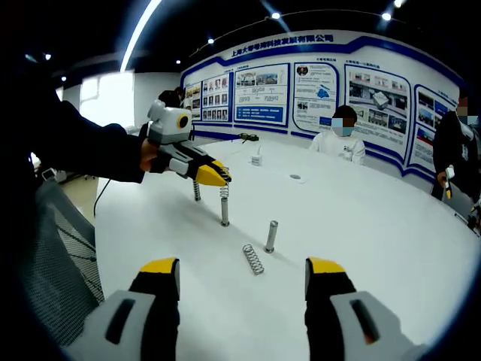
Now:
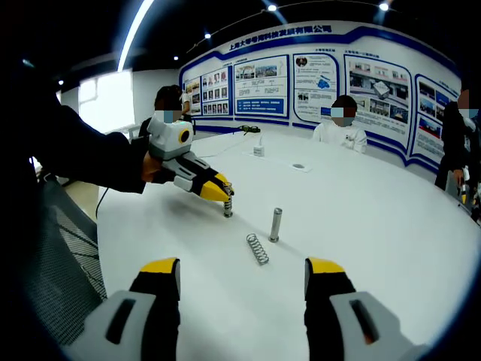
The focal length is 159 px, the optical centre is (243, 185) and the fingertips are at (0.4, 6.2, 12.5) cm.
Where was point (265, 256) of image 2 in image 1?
[260, 267]
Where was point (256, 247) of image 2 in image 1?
[252, 258]
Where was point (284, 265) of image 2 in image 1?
[279, 274]
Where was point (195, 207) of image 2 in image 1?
[192, 214]
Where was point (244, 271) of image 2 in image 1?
[240, 281]
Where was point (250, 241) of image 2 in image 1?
[246, 251]
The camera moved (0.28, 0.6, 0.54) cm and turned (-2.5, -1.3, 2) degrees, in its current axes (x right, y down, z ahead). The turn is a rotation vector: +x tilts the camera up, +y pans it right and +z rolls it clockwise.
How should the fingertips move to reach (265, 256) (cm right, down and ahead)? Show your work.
Match in image 1: (260, 267)
Lens distortion: small
Without the rotation = (260, 267) rotated by (2.5, 1.3, -2) degrees = (266, 258)
Parallax in y = 258 - 256 = 2 px, too small to triangulate
Estimated depth ~ 19.5 cm
Right of the camera ~ 2.9 cm
Down from the camera ~ 9.5 cm
Offset = (right, down, depth) - fingertips = (2.9, 9.5, 19.5) - (0.4, 6.2, 12.5) = (2.5, 3.3, 7.0) cm
Would the fingertips close on that exact spot? no
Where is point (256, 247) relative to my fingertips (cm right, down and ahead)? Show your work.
Match in image 1: (252, 258)
Lens distortion: small
Without the rotation = (252, 258) rotated by (2.5, 1.3, -2) degrees = (258, 249)
Parallax in x = 258 - 256 = 2 px, too small to triangulate
Estimated depth ~ 21.1 cm
Right of the camera ~ 1.9 cm
Down from the camera ~ 8.7 cm
Offset = (right, down, depth) - fingertips = (1.9, 8.7, 21.1) - (0.4, 6.2, 12.5) = (1.5, 2.5, 8.6) cm
Would the fingertips close on that exact spot? no
